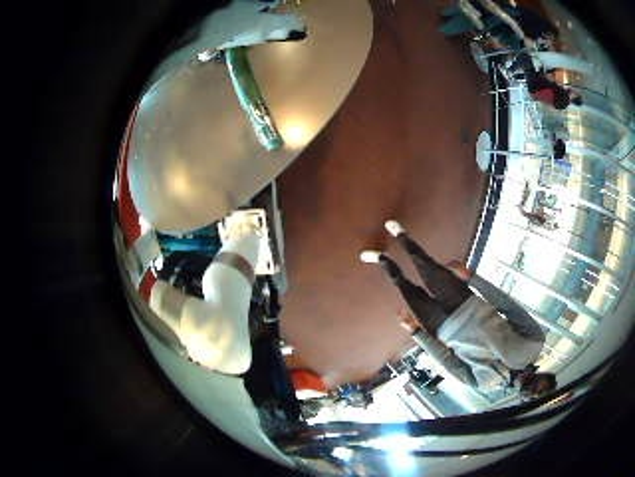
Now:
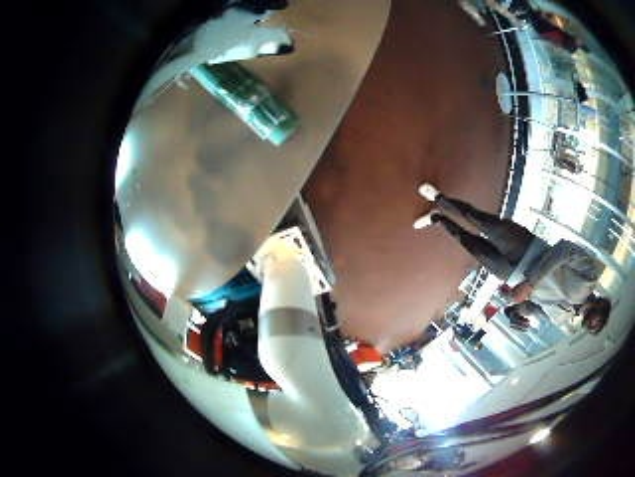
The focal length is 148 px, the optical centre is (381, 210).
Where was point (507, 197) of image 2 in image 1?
[473, 248]
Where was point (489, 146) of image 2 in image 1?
[460, 195]
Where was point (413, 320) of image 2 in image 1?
[368, 357]
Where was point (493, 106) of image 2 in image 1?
[470, 160]
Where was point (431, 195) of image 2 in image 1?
[395, 232]
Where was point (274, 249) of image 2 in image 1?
[241, 221]
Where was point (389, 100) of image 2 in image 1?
[374, 141]
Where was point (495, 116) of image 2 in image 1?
[471, 170]
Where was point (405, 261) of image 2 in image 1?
[364, 292]
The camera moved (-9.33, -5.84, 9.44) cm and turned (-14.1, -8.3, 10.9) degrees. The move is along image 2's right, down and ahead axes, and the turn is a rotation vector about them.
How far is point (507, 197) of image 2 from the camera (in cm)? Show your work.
In image 1: (473, 248)
Lens distortion: too large to triangulate
Estimated depth ≈ 213.7 cm
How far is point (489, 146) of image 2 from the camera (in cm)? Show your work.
In image 1: (460, 195)
Lens distortion: too large to triangulate
Estimated depth ≈ 148.5 cm
